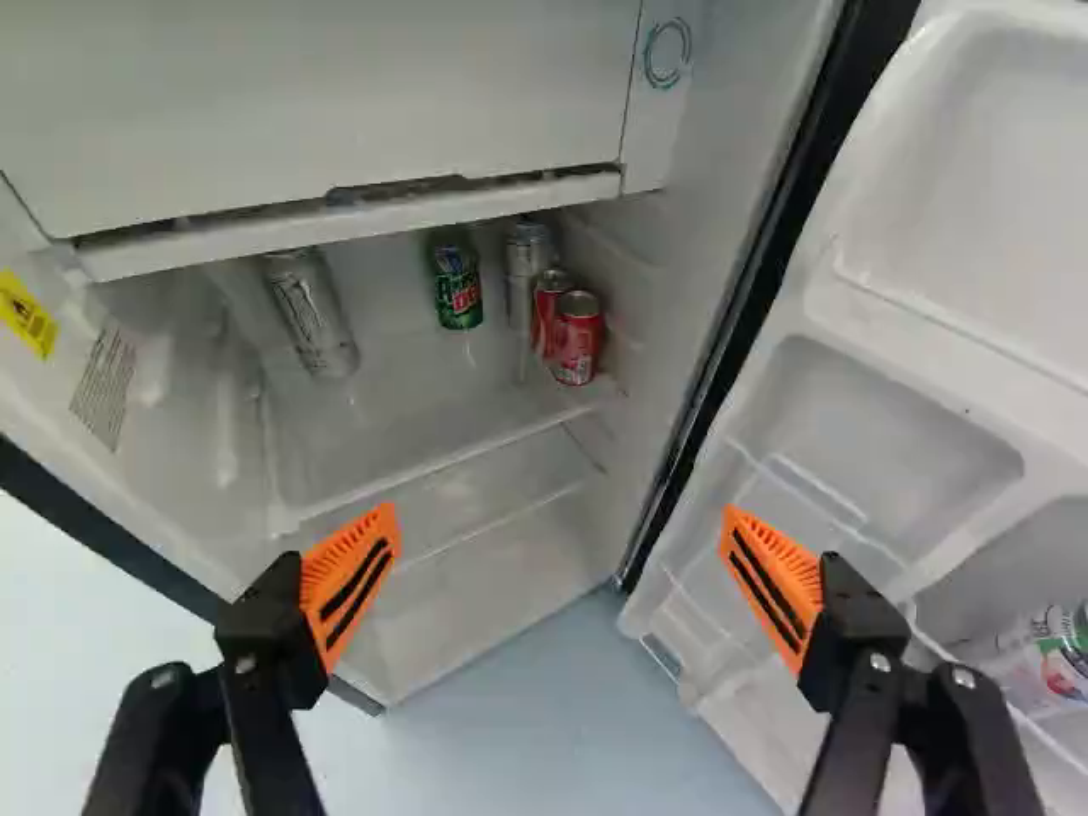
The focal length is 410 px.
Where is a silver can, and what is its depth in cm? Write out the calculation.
Location: (310, 313)
Edges: (287, 323), (339, 304)
Size in pixels = √((339 − 287)² + (323 − 304)²) = 55 px
Real size ≈ 5.7 cm
Distance = focal length × real size / size in pixels = 410 × 5.7 / 55 = 42.5 cm
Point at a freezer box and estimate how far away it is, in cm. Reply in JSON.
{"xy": [342, 102], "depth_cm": 19.9}
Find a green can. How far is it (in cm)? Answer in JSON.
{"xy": [456, 286], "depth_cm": 52.6}
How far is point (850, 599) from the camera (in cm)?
11.7
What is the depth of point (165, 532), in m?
0.223
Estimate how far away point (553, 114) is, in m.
0.258
